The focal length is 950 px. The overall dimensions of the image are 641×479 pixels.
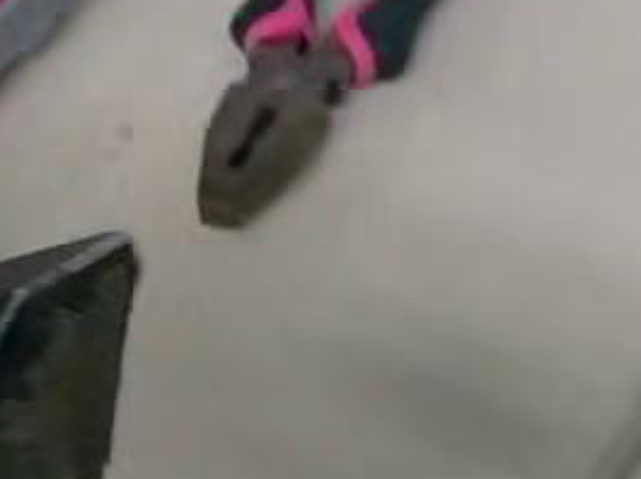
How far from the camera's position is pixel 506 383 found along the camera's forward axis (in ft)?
0.634

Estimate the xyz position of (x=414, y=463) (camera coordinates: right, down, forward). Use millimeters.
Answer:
(18, 43, 182)

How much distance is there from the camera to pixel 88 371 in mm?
85

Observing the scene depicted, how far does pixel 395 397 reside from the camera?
0.192 m

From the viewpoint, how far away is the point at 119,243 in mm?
96

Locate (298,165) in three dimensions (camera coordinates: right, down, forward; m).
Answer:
(-0.005, -0.018, 0.235)

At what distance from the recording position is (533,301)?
0.206 m

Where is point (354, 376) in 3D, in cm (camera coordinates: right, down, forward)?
(0.7, 2.8, 19.5)

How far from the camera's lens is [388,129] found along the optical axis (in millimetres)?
243

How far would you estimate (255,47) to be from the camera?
255 millimetres

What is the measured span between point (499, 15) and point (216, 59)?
0.082 m

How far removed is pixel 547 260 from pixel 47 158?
0.415 ft

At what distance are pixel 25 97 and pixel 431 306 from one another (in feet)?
0.419

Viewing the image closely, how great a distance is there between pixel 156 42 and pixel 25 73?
3.7 cm

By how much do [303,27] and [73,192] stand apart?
0.075 metres

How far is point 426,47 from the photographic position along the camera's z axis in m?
0.262

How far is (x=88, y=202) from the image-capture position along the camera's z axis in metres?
0.233
